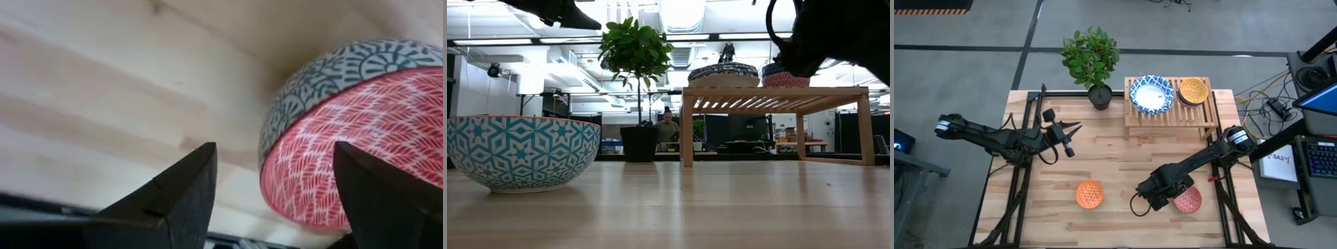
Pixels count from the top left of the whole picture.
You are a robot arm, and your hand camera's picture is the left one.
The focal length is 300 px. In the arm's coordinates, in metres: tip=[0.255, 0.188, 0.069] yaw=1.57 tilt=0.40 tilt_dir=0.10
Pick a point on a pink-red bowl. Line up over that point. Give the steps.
Pink-red bowl: at (392, 145)
Spot straight below the gripper: (267, 47)
Gap right in the image ≈ 0.081 m
Gap up in the image ≈ -0.060 m
Image right, in the arm's axes = (cos(yaw), sin(yaw)) = (cos(1.57), sin(1.57)) = (0.001, 1.000)
Image up, in the arm's axes = (-sin(yaw), cos(yaw)) = (-1.000, 0.001)
Move = gap right * image right + gap up * image up = 0.081 * (0.001, 1.000) + (-0.060) * (-1.000, 0.001) = (0.060, 0.081) m
Target = tip + move = (0.255, 0.188) + (0.060, 0.081) = (0.315, 0.269) m
Length of the move = sqrt(0.060^2 + 0.081^2) = 0.101 m
Lined up already (within 0.02 m)? 0.101 >= 0.02, so no
